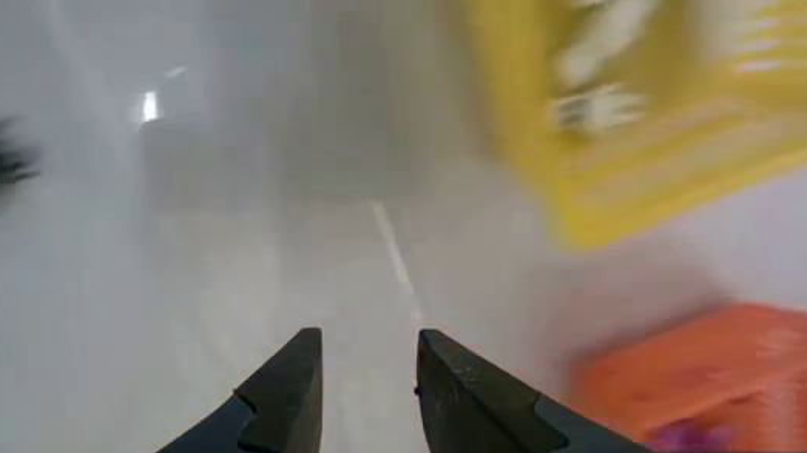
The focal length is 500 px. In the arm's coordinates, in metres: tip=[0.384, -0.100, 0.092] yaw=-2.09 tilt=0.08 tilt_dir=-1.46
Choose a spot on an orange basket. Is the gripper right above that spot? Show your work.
Orange basket: pixel (707, 376)
Going straight down, the gripper lands at: (346, 250)
Gap right in the image ≈ 0.139 m
Gap up in the image ≈ -0.045 m
Image right, in the arm's axes = (cos(yaw), sin(yaw)) = (cos(-2.09), sin(-2.09)) = (-0.496, -0.868)
Image up, in the arm's axes = (-sin(yaw), cos(yaw)) = (0.868, -0.496)
Move = gap right × image right + gap up × image up = 0.139 × (-0.496, -0.868) + (-0.045) × (0.868, -0.496) = (-0.108, -0.098) m
Goal = tip + move = (0.384, -0.100) + (-0.108, -0.098) = (0.276, -0.198) m
Distance to move = √((-0.108)² + (-0.098)²) = 0.146 m
Lined up (within 0.02 m)? 0.146 ≥ 0.02, so no
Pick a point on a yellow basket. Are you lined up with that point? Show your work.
Yellow basket: pixel (645, 107)
Going straight down, the gripper lands at: (346, 250)
Gap right in the image ≈ 0.112 m
Gap up in the image ≈ 0.055 m
Image right, in the arm's axes = (cos(yaw), sin(yaw)) = (cos(-2.09), sin(-2.09)) = (-0.496, -0.868)
Image up, in the arm's axes = (-sin(yaw), cos(yaw)) = (0.868, -0.496)
Move = gap right × image right + gap up × image up = 0.112 × (-0.496, -0.868) + 0.055 × (0.868, -0.496) = (-0.008, -0.124) m
Goal = tip + move = (0.384, -0.100) + (-0.008, -0.124) = (0.376, -0.224) m
Distance to move = √((-0.008)² + (-0.124)²) = 0.124 m
Lined up (within 0.02 m)? 0.124 ≥ 0.02, so no
